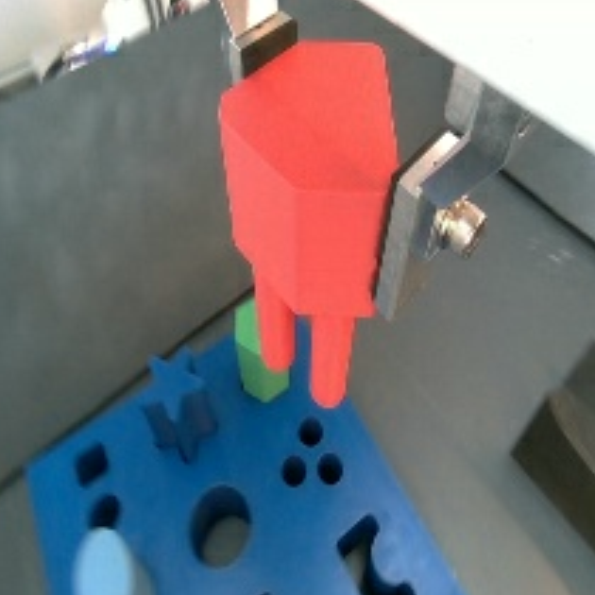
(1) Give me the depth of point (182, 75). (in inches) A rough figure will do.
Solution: Estimated at 16 in.
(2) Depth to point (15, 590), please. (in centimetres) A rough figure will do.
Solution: I'd say 33 cm.
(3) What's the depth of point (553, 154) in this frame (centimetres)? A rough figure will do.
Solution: 51 cm or so.
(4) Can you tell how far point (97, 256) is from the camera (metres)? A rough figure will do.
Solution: Its depth is about 0.39 m.
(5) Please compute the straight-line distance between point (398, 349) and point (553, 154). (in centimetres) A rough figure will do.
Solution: ~27 cm
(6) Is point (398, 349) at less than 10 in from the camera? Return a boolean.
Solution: false
